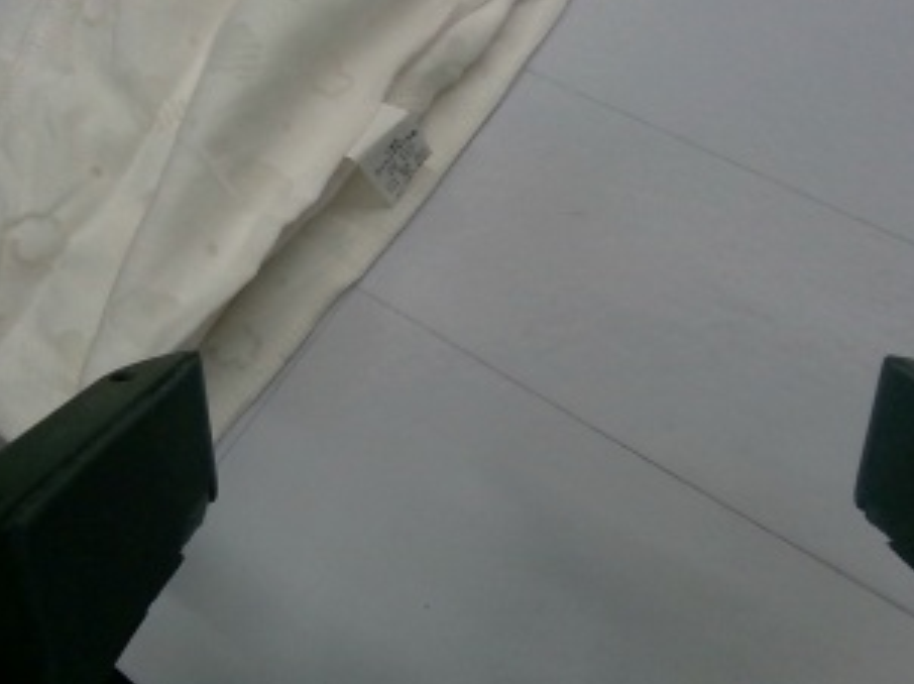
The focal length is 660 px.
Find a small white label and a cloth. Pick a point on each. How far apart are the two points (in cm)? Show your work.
Small white label: pixel (388, 152), depth ≈ 17.7 cm
Cloth: pixel (104, 207), depth ≈ 16.2 cm
Difference in the image plane ≈ 7.1 cm
Depth difference = 17.7 - 16.2 = 1.5 cm
Straight-line distance = √(difference in the image plane² + depth difference²) = √(7.1² + 1.5²) = 7.3 cm
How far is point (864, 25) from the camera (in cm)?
21.1
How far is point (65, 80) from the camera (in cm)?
16.5
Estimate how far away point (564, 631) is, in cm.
14.9
